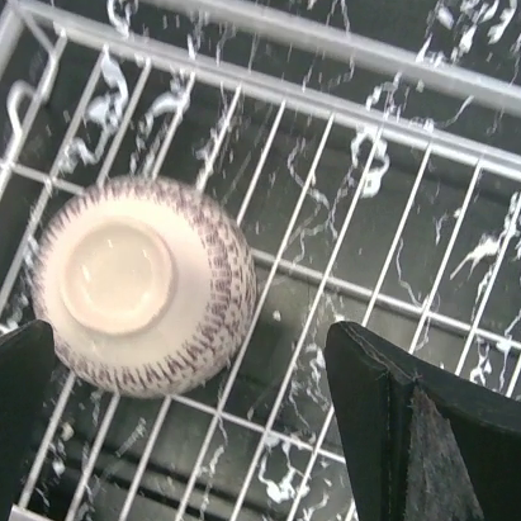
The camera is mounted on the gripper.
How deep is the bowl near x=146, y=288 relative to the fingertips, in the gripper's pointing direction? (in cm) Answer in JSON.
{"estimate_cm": 4.3}
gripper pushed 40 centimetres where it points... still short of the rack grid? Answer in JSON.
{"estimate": false}
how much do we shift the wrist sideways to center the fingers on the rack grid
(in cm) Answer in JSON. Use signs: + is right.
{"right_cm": -7.9}
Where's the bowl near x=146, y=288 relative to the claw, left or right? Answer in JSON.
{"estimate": "left"}
